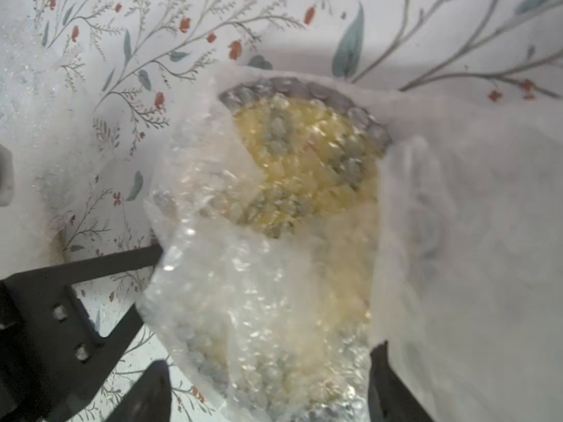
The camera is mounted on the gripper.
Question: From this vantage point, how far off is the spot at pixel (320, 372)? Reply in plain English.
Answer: I'd say 144 mm.

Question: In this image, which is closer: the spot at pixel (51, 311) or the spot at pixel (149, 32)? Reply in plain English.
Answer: The spot at pixel (51, 311), by the look of it.

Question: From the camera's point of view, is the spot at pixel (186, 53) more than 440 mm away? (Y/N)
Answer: N

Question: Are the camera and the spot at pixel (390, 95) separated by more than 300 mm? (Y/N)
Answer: N

